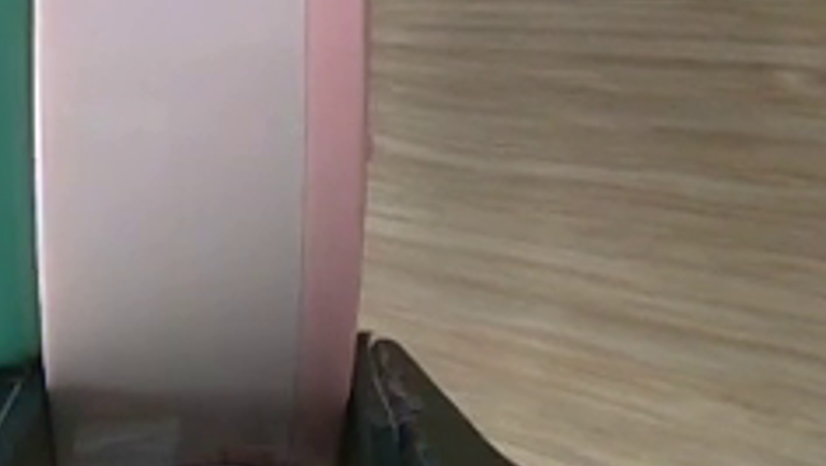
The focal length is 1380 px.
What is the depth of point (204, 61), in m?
0.117
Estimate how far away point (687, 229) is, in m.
0.234
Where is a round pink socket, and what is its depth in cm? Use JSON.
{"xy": [173, 5], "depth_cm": 11.7}
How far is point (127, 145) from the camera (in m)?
0.117
